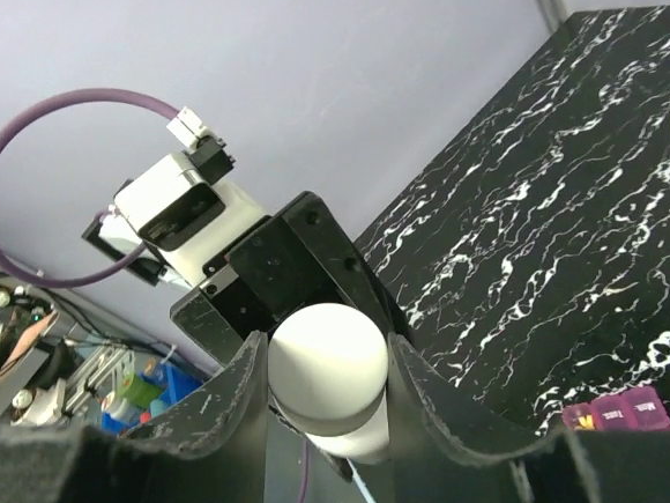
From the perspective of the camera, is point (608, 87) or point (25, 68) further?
point (608, 87)

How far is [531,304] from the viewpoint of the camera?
552mm

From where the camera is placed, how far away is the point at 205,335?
0.234 metres

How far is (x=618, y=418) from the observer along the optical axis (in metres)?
0.412

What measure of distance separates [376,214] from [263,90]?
0.308m

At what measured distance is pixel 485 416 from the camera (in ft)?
0.256

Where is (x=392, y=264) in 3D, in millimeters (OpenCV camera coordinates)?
(94, 21, 745)

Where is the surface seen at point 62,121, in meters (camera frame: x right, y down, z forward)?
(-0.390, -0.185, 0.648)

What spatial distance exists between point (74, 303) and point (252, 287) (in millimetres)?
595

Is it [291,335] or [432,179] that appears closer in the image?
[291,335]

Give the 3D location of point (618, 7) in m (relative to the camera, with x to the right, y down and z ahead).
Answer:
(0.486, -0.417, 0.772)

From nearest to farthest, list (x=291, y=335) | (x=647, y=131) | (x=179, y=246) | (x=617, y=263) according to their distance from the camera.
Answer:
1. (x=291, y=335)
2. (x=179, y=246)
3. (x=617, y=263)
4. (x=647, y=131)

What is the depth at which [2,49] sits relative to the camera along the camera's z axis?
596 mm

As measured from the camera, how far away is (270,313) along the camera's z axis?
25.6 centimetres

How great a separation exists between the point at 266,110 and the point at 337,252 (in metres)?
0.600

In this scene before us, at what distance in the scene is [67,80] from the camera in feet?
2.105

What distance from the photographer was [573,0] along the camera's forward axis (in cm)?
83.6

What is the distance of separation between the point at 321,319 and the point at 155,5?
0.677 m

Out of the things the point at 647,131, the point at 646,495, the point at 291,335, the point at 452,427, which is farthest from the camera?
the point at 647,131

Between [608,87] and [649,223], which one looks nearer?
[649,223]

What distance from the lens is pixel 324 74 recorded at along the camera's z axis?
78.7 centimetres

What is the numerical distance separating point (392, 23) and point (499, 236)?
0.428 metres

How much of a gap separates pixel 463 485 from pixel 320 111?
2.640ft
